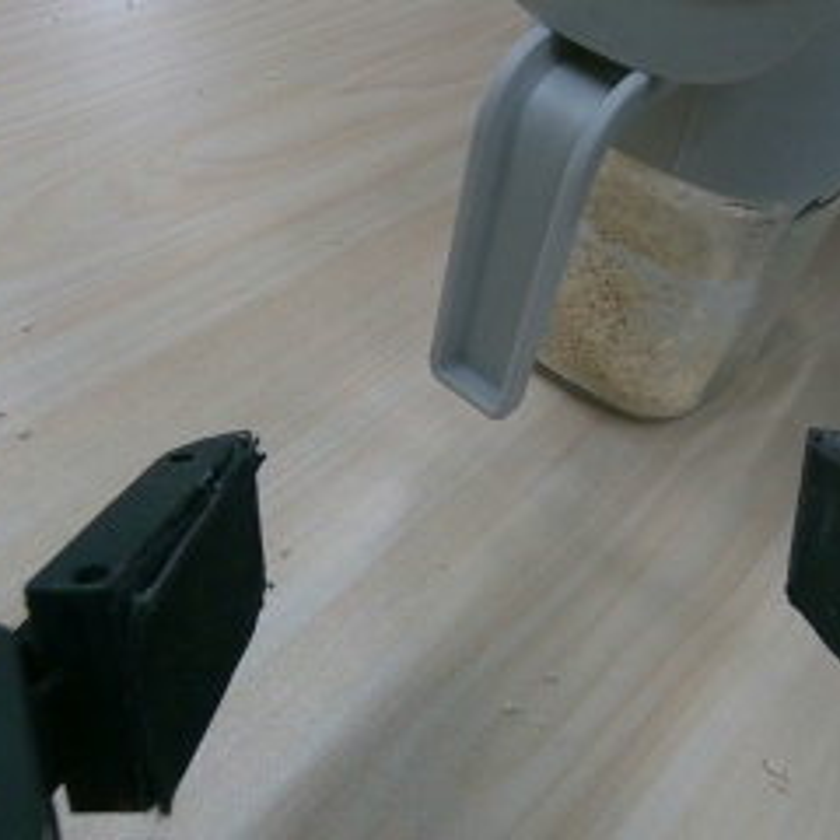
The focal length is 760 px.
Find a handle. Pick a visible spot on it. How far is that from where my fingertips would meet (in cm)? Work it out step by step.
Where the fingertips would meet: pixel (534, 470), depth ≈ 11.4 cm
Handle: pixel (565, 96), depth ≈ 12.4 cm
Forward = object depth - fingertip depth = 12.4 - 11.4 = 1.0 cm
Right of the fingertips ≈ 0.6 cm
Down from the fingertips ≈ -6.0 cm
Straight-line distance = √(forward² + right² + down²) = √(1.0² + 0.6² + (-6.0)²) = 6.1 cm
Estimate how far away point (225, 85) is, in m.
0.279
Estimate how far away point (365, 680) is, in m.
0.148
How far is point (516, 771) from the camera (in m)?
0.140
